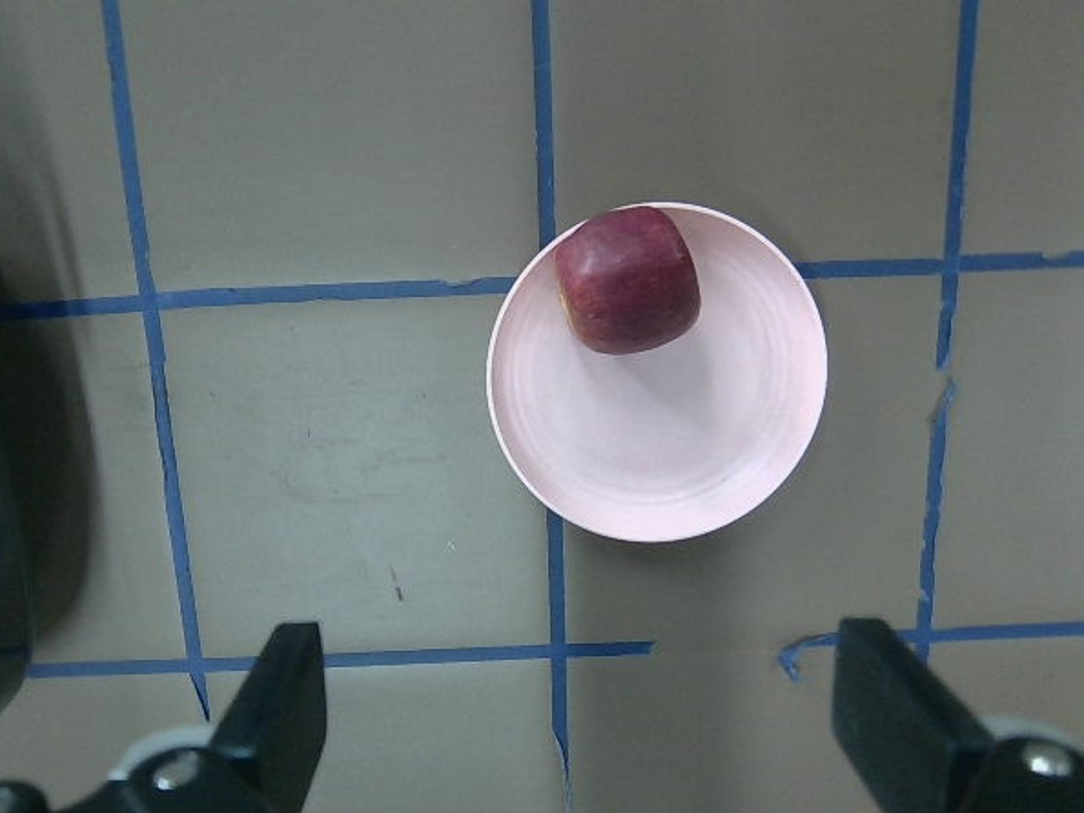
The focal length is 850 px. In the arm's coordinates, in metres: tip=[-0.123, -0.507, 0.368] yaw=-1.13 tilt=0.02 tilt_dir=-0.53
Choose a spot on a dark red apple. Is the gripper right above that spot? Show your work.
Dark red apple: pixel (629, 281)
Where the gripper would land: (536, 384)
Gap right in the image: about 0.046 m
Gap up in the image: about 0.061 m
Image right, in the arm's axes = (cos(yaw), sin(yaw)) = (cos(-1.13), sin(-1.13)) = (0.427, -0.904)
Image up, in the arm's axes = (-sin(yaw), cos(yaw)) = (0.904, 0.427)
Move = gap right * image right + gap up * image up = 0.046 * (0.427, -0.904) + 0.061 * (0.904, 0.427) = (0.075, -0.016) m
Target = tip + move = (-0.123, -0.507) + (0.075, -0.016) = (-0.048, -0.523) m
Distance to move = sqrt(0.075^2 + (-0.016)^2) = 0.077 m
Lined up (within 0.02 m)? 0.077 >= 0.02, so no
